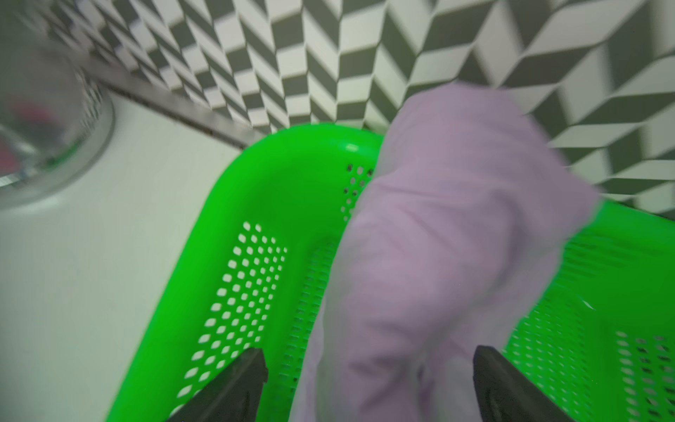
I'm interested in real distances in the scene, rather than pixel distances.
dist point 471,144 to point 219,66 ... 21 cm
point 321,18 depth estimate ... 14 cm
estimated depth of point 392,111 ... 18 cm
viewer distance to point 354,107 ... 19 cm
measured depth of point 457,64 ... 13 cm
